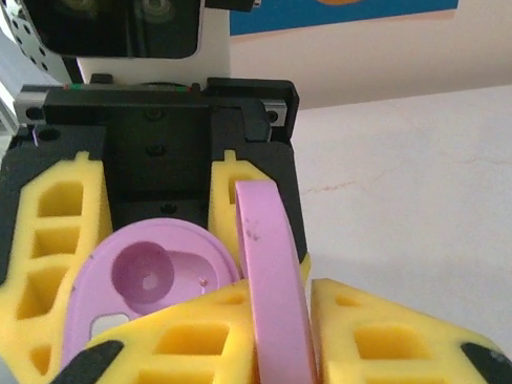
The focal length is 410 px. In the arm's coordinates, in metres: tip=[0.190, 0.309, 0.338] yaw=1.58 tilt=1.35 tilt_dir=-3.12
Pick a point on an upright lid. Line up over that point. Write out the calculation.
Upright lid: at (276, 286)
Where the gripper would land: (290, 297)
Error right in the image ≈ 0.000 m
Error up in the image ≈ -0.013 m (as if seen from straight overhead; perspective puts the point's pixel above the landing spot)
Image right, in the arm's axes = (cos(yaw), sin(yaw)) = (cos(1.58), sin(1.58)) = (-0.009, 1.000)
Image up, in the arm's axes = (-sin(yaw), cos(yaw)) = (-1.000, -0.009)
Move = error right * image right + error up * image up = 0.000 * (-0.009, 1.000) + (-0.013) * (-1.000, -0.009) = (0.013, 0.000) m
New position = tip + move = (0.190, 0.309) + (0.013, 0.000) = (0.203, 0.309) m
Distance to move = sqrt(0.013^2 + 0.000^2) = 0.013 m
Lined up before moving (within 0.02 m)? 0.013 < 0.02, so yes
